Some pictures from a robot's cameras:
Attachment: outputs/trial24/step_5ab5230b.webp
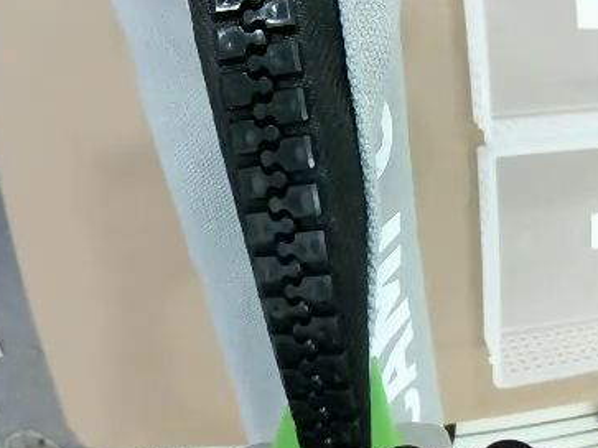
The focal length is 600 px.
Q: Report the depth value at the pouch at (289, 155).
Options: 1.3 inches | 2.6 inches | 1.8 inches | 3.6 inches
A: 3.6 inches
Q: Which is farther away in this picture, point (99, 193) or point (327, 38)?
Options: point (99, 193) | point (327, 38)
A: point (99, 193)
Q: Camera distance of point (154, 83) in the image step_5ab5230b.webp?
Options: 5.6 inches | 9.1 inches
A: 5.6 inches
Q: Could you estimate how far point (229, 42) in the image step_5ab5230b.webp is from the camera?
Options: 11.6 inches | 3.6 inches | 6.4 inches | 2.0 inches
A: 3.6 inches
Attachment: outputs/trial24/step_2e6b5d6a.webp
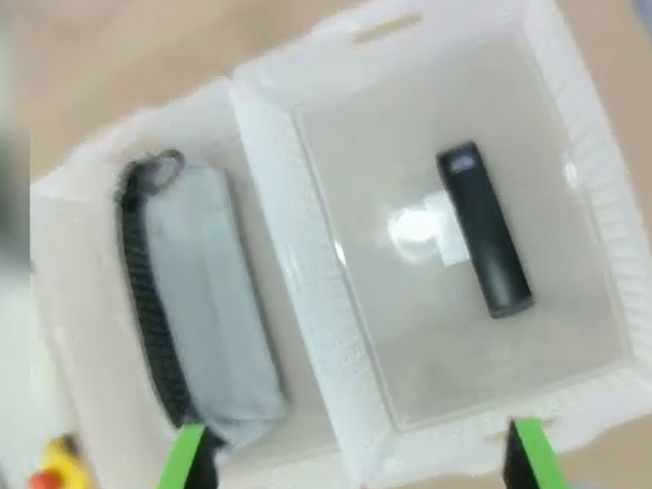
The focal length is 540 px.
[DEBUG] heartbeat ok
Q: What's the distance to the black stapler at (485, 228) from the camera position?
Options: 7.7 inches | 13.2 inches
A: 13.2 inches
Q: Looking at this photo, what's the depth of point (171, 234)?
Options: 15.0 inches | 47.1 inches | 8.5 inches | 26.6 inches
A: 15.0 inches
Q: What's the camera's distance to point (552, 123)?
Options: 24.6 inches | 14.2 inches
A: 14.2 inches
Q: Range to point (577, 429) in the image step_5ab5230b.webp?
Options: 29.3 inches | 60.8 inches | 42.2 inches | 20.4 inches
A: 29.3 inches
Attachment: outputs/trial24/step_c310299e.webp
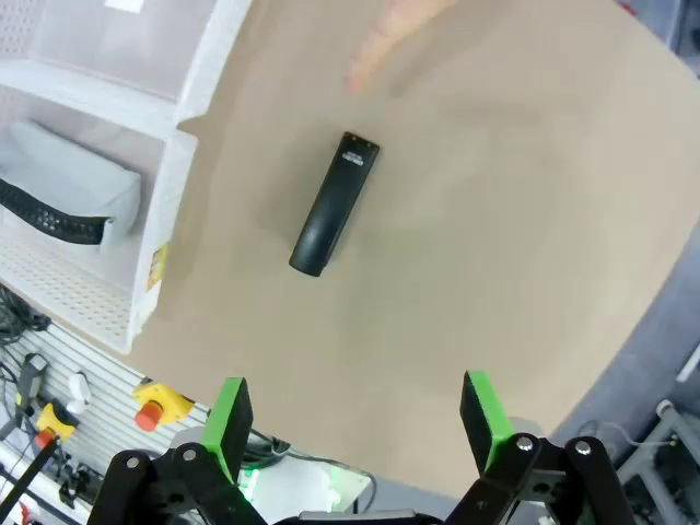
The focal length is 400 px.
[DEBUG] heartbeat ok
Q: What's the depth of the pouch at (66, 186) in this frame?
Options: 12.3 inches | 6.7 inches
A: 12.3 inches
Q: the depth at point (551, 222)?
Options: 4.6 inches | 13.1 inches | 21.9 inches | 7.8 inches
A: 13.1 inches
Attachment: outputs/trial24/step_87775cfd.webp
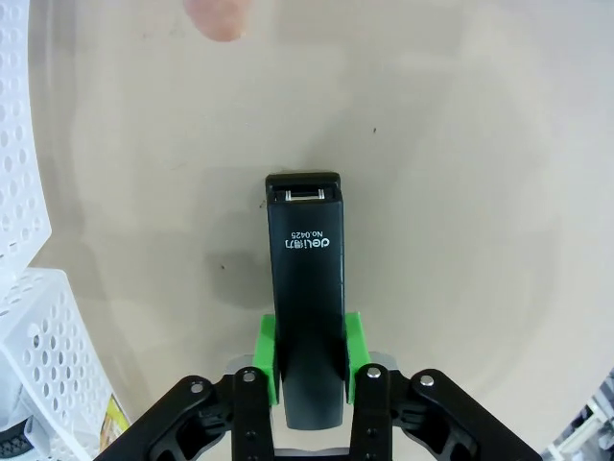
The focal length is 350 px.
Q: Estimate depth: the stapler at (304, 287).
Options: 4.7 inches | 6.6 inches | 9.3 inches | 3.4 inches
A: 4.7 inches
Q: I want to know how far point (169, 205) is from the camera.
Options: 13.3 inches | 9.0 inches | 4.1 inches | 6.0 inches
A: 6.0 inches
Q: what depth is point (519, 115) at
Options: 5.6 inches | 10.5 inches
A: 5.6 inches
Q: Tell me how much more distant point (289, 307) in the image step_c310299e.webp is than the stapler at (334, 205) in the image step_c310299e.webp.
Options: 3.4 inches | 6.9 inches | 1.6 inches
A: 3.4 inches
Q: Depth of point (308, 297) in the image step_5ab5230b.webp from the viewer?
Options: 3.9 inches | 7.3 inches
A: 3.9 inches
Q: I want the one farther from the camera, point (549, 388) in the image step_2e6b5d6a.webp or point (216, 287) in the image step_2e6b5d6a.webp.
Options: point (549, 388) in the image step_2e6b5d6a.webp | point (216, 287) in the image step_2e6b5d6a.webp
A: point (216, 287) in the image step_2e6b5d6a.webp
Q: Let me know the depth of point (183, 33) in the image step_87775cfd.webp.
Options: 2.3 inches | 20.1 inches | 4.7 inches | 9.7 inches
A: 4.7 inches
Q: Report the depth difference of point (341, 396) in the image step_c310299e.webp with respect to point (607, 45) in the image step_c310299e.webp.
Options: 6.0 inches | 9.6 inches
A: 6.0 inches
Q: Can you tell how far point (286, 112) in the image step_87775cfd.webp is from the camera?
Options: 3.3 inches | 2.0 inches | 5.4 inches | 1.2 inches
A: 5.4 inches
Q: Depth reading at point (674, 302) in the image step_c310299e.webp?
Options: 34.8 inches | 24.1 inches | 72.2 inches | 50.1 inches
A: 50.1 inches
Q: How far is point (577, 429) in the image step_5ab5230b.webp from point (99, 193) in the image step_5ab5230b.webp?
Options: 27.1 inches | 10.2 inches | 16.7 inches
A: 27.1 inches
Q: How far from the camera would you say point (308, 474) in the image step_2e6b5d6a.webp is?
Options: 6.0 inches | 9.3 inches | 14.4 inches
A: 14.4 inches
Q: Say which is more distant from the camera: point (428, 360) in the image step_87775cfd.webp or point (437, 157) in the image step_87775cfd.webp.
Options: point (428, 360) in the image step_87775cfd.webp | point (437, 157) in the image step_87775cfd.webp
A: point (428, 360) in the image step_87775cfd.webp
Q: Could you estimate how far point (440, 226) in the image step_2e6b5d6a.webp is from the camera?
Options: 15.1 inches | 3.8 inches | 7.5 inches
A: 15.1 inches
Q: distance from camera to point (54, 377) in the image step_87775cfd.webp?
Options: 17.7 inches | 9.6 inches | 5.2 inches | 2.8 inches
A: 5.2 inches
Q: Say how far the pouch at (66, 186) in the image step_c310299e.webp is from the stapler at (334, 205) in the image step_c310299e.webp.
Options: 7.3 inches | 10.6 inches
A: 10.6 inches
